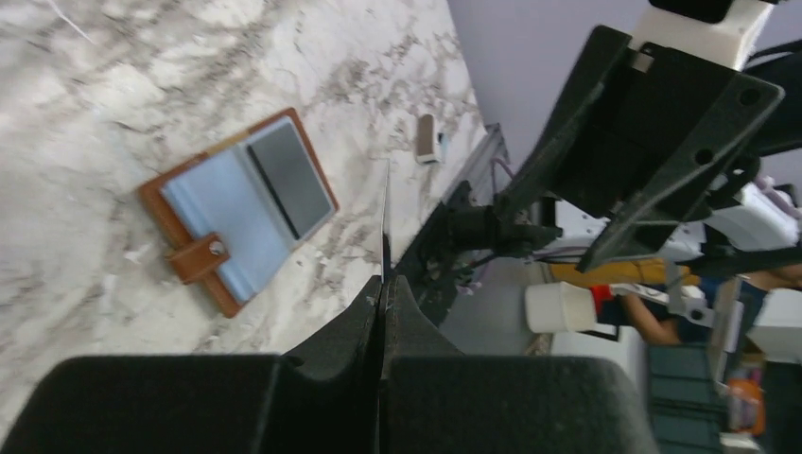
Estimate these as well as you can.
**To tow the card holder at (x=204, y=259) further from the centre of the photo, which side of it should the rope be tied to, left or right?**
Left.

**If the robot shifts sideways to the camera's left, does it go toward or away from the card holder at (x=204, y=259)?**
Toward.

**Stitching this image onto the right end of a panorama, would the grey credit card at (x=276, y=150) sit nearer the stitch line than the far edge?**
Yes.

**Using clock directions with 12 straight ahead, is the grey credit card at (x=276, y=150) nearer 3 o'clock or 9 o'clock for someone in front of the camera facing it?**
3 o'clock.

